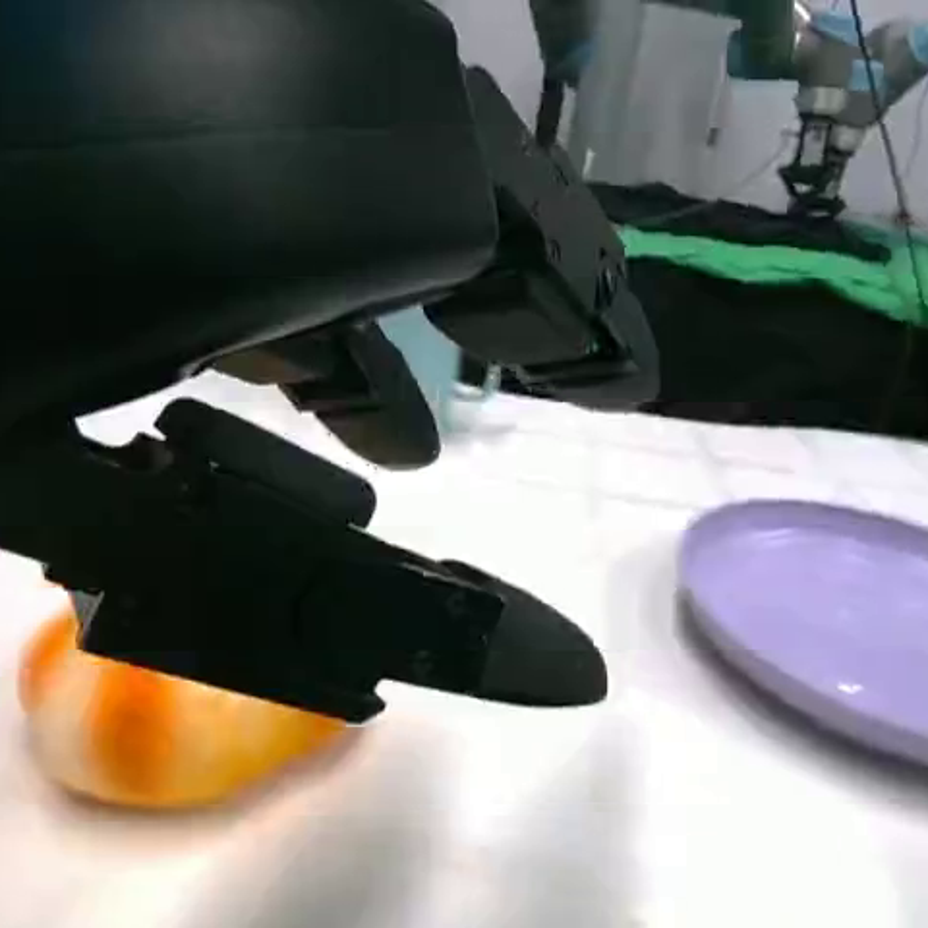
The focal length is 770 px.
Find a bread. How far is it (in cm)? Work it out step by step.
Location: (155, 731)
Endpoints: (19, 678), (265, 782)
Apparent size = √((265 − 19)² + (782 − 678)²) = 267 px
Actual size ≈ 7.9 cm
Depth = focal length × actual size / apparent size = 770 × 7.9 / 267 = 22.8 cm
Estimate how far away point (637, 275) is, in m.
0.827
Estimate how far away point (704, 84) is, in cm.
195.4
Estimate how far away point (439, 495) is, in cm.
43.5
